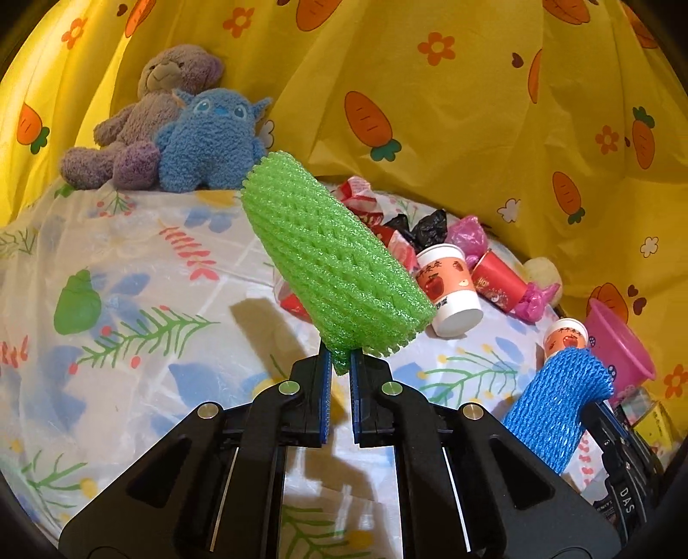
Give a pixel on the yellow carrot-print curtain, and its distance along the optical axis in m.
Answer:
(473, 108), 0.370 m

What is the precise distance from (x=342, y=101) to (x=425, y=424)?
0.523 m

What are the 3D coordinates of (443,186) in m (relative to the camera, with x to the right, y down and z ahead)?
(0.216, -0.184, 0.498)

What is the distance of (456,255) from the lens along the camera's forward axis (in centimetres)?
26.2

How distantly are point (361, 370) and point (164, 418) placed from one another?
0.424ft

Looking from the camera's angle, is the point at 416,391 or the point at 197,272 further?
the point at 197,272

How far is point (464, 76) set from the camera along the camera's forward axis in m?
0.346

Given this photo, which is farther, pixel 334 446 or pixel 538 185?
pixel 538 185

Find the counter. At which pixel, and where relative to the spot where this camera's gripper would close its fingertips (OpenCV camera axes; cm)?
(129, 387), offset (-13.8, 4.0, -1.3)

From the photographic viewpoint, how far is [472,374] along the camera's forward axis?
219mm

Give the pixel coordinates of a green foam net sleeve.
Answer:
(336, 267)

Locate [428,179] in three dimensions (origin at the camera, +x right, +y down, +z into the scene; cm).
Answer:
(18.4, -19.7, 50.0)

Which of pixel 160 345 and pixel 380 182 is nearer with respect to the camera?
pixel 160 345

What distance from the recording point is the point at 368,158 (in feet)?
1.701

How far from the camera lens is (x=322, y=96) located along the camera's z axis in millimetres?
357

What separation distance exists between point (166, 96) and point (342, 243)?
54.2cm

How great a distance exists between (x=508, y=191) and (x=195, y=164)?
1.894ft

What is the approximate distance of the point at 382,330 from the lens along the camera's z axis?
0.296 ft

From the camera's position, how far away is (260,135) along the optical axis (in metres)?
0.427

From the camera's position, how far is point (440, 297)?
0.783 ft
